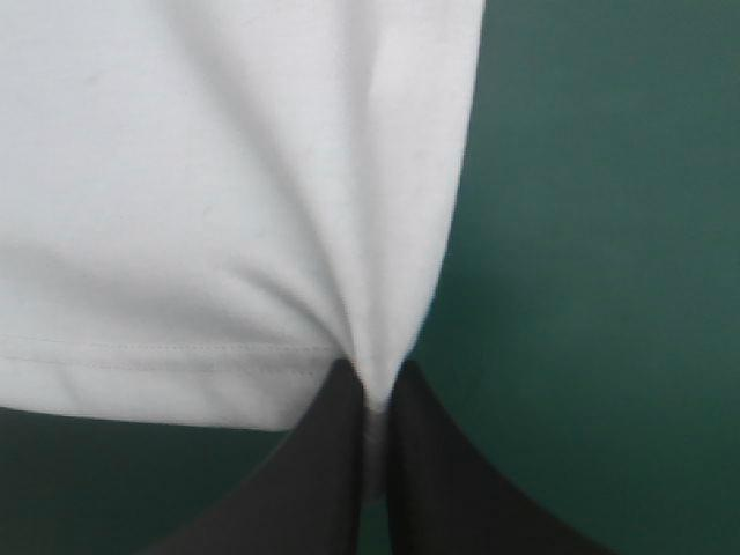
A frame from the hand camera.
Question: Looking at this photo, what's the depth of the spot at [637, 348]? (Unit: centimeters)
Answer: 23.2 centimeters

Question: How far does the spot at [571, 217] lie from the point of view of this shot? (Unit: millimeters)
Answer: 232 millimeters

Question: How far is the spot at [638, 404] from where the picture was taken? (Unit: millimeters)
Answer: 233 millimeters

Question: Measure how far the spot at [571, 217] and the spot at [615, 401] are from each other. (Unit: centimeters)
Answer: 7.7 centimeters

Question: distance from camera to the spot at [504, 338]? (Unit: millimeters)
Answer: 238 millimeters

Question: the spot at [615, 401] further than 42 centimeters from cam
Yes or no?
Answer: no

